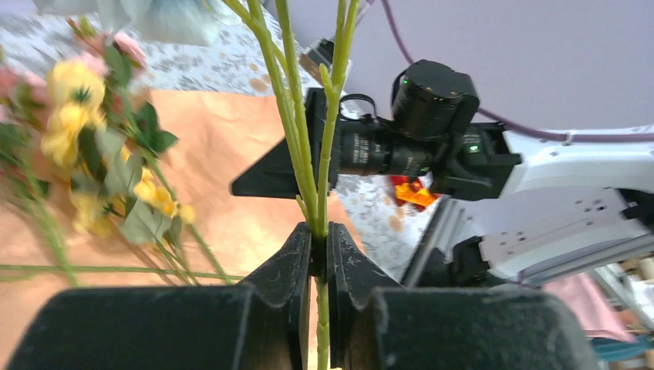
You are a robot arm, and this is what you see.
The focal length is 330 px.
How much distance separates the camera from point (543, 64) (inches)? I'd say 25.7 in.
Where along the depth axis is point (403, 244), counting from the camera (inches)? It's about 26.5 in away.
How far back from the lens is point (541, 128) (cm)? Its depth is about 70.6 cm.
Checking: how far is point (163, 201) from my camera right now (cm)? The depth is 38.9 cm.
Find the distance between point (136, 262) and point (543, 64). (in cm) I'd say 77.8 cm.
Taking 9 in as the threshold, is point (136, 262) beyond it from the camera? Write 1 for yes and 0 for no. 1
